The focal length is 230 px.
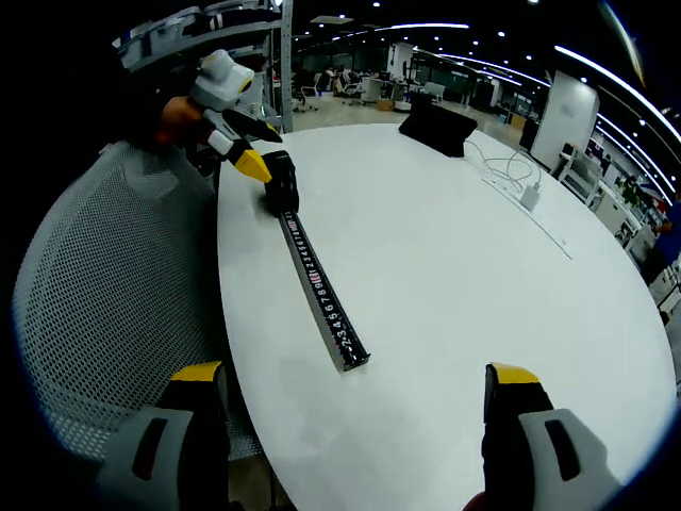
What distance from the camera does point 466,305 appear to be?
242mm

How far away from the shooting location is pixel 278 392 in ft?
0.564

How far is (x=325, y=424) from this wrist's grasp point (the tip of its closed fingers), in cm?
8.7

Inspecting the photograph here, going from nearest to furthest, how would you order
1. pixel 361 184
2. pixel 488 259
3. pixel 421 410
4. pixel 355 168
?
pixel 421 410 < pixel 488 259 < pixel 361 184 < pixel 355 168

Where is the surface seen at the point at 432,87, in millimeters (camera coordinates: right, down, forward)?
(1882, -3935, 3748)

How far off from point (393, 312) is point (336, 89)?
5.505 m

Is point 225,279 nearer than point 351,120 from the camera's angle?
Yes

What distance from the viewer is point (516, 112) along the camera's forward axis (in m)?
3.635

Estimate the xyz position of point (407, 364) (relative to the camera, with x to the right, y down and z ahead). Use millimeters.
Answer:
(55, 99, 197)

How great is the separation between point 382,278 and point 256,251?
0.538ft

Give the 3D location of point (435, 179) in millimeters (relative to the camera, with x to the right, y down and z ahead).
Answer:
(186, -177, 441)

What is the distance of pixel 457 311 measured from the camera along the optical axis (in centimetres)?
23.7

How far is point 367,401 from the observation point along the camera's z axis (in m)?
0.172

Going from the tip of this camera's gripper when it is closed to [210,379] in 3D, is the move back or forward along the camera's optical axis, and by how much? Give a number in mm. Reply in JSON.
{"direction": "back", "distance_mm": 49}

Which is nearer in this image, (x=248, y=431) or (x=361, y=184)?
(x=248, y=431)

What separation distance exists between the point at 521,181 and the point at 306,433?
80.1cm

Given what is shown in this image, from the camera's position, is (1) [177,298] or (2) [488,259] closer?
(1) [177,298]

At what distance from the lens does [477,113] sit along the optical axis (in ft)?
13.828

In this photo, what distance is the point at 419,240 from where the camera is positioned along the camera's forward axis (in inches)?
12.20

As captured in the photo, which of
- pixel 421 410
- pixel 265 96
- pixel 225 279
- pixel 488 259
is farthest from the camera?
pixel 265 96

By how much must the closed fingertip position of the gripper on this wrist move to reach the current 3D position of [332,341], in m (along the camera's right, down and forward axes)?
(-0.020, 0.014, 0.080)

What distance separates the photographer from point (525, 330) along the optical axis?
21.7cm

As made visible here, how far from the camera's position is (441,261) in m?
0.285

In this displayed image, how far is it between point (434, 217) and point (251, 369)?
0.334 meters

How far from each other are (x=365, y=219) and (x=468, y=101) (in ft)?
22.190

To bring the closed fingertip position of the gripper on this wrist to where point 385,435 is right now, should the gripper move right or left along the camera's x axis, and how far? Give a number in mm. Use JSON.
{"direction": "right", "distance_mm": 27}

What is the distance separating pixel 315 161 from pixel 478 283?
0.402m
